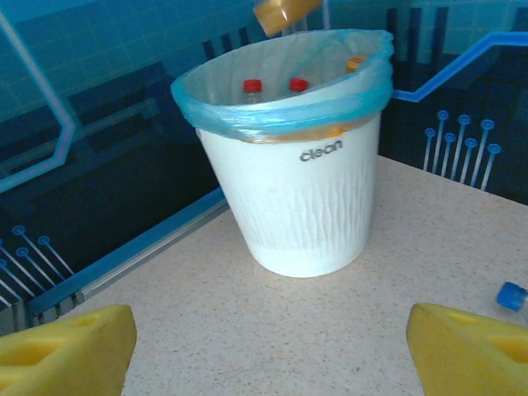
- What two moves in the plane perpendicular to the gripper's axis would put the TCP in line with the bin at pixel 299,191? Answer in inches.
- In the gripper's frame, pointing the fingers straight at the bin at pixel 299,191 calls for a shift of 1.5 inches to the right and 3.5 inches down.
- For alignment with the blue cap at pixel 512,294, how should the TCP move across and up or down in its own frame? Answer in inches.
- Move the gripper 11.5 inches to the right and 7.7 inches down.
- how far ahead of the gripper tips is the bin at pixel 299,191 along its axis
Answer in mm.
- Still 286 millimetres.
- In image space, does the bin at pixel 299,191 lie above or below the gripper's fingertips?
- In the image, the bin at pixel 299,191 is above the gripper's fingertips.
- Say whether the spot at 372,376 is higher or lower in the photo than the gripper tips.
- The spot at 372,376 is lower in the photo.
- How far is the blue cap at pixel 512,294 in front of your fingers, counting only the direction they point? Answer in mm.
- I'd say 224 millimetres.
